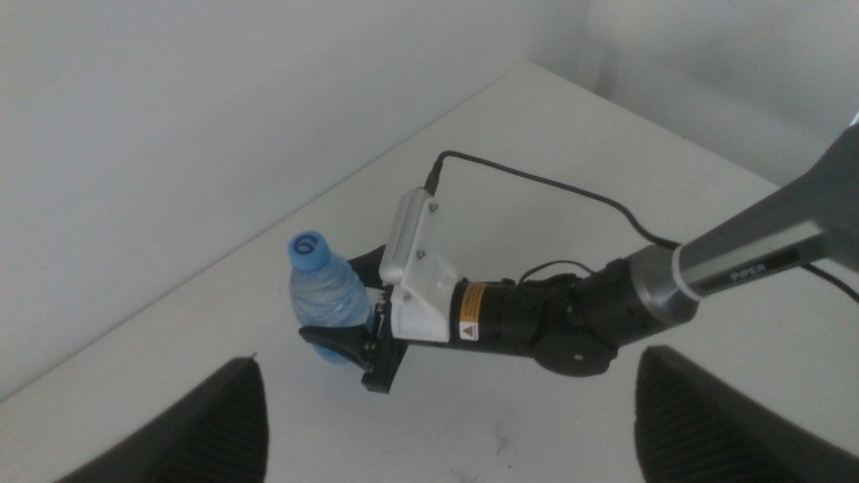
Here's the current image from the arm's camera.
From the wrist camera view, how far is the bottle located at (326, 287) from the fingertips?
0.384 m
